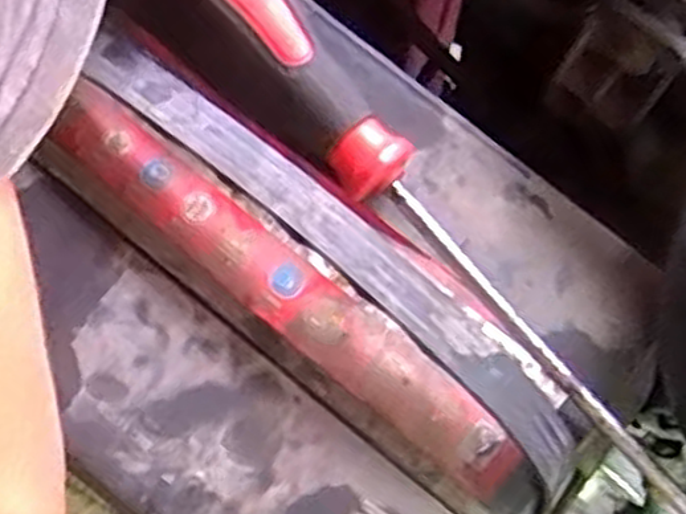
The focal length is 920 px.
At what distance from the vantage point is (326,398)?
0.934 ft

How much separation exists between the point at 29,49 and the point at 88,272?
0.291ft

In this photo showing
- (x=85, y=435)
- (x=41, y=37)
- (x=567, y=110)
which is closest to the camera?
(x=41, y=37)

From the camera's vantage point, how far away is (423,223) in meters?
0.284

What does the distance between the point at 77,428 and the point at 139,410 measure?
1.9 centimetres

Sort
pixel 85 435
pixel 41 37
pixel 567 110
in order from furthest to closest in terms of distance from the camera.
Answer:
1. pixel 567 110
2. pixel 85 435
3. pixel 41 37

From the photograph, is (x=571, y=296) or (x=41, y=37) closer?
(x=41, y=37)

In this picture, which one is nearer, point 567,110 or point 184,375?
point 184,375

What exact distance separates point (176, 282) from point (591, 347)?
13.2 cm

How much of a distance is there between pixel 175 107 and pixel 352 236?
0.221ft

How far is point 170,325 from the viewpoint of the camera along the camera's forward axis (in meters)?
0.288

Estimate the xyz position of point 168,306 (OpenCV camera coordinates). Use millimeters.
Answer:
(-54, 16, 289)

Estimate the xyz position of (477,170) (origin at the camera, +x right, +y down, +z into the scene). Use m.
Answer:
(0.044, -0.029, 0.303)

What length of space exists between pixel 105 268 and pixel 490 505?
140 millimetres

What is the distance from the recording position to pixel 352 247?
10.53 inches

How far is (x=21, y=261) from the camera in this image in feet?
0.750

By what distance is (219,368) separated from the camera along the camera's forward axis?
28.6 centimetres

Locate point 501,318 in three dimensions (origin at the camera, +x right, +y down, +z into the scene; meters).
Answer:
(0.049, 0.019, 0.282)

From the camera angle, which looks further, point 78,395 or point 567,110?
point 567,110

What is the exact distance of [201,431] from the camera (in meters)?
0.281

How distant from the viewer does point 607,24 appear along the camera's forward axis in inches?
11.39

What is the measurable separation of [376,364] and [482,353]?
0.036 m

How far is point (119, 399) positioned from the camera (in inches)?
11.14
